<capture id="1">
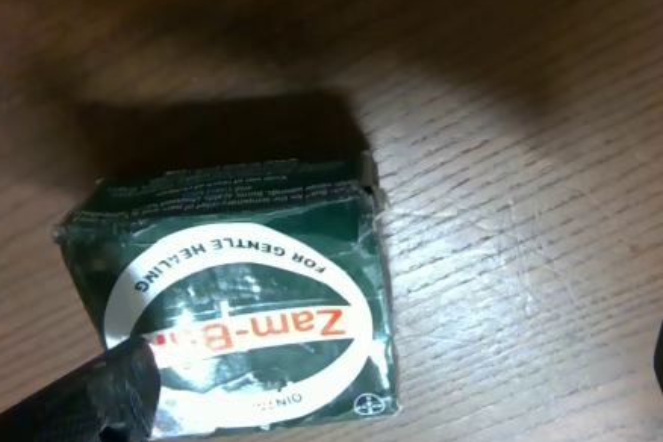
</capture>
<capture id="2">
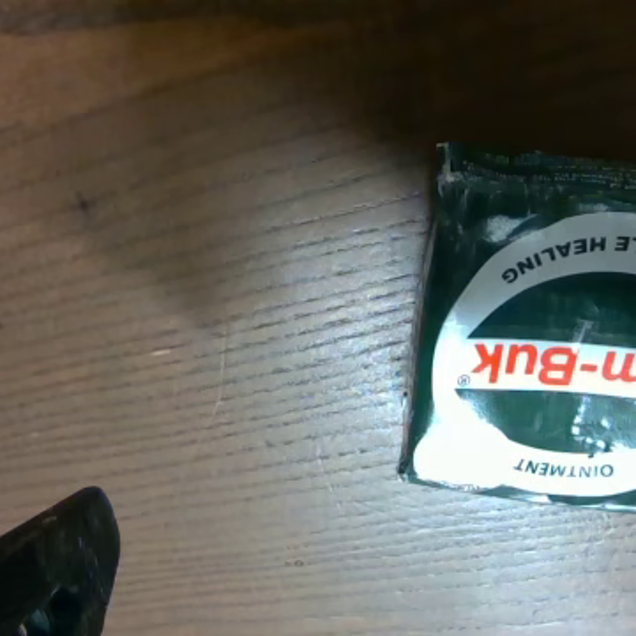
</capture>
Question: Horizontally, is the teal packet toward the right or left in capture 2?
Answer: right

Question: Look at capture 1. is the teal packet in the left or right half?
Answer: left

